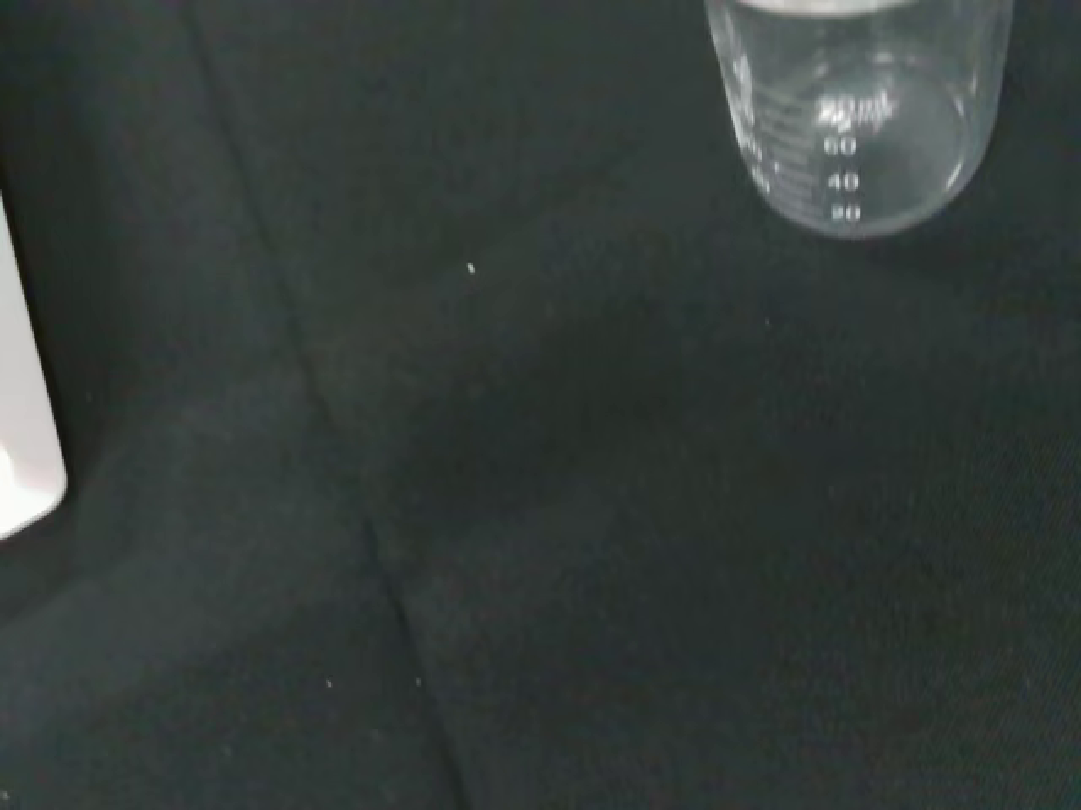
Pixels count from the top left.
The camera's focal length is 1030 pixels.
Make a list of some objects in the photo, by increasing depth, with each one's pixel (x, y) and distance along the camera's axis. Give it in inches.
1. clear glass beaker: [852, 118]; 7.1 in
2. white plastic object: [32, 471]; 9.5 in

